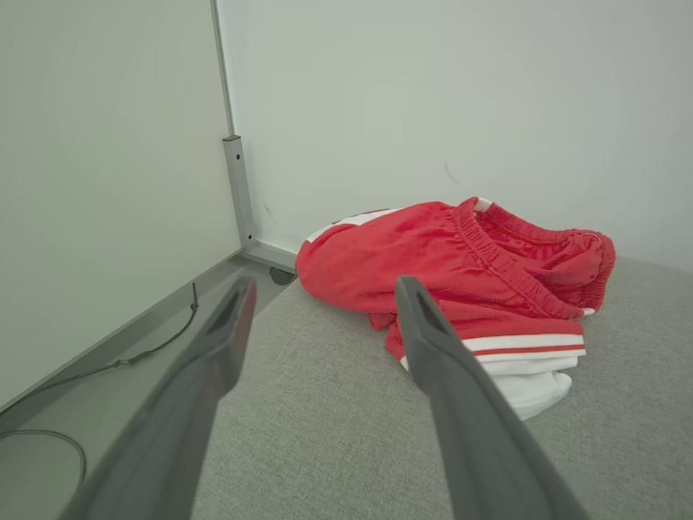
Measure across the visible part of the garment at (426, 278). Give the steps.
Real size ≈ 24.3 cm
Edges: (305, 242), (581, 326)
Size in the image = √((581 - 305)² + (326 - 242)²) = 288 px
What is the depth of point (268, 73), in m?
0.742
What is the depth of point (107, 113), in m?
0.571
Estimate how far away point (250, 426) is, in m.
0.251
